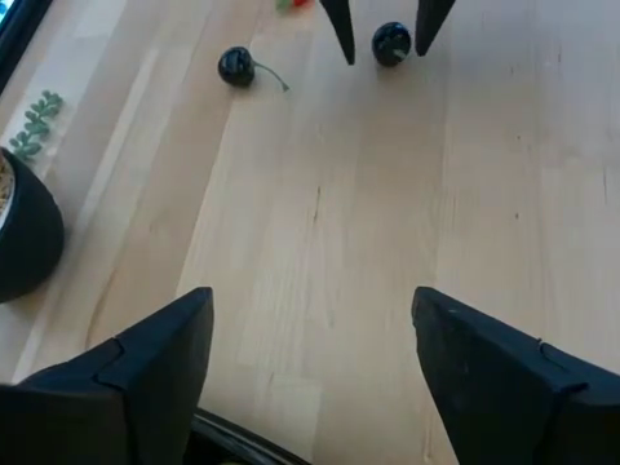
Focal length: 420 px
**So how far away from us is the spot at (74, 40) in this picture in inches?**
14.5 inches

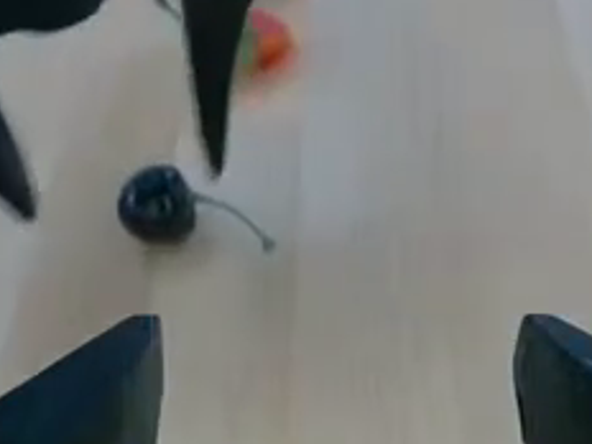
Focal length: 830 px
**So how far away from us is the spot at (335, 121) in this picture in inches?**
11.5 inches

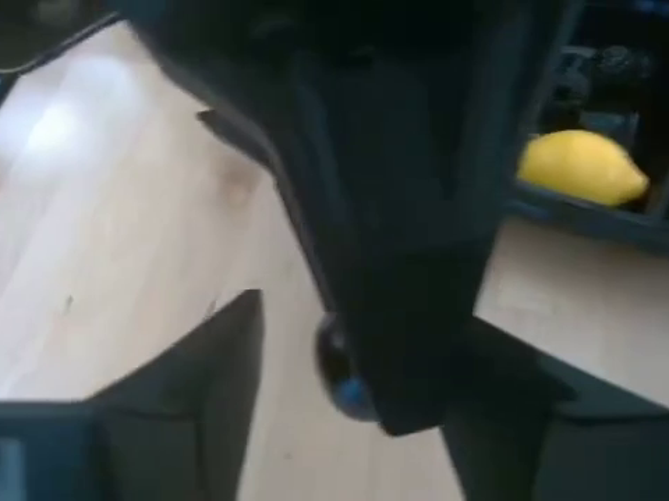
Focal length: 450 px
**So how far away from us is the spot at (593, 466) in this picture in inches?**
2.1 inches

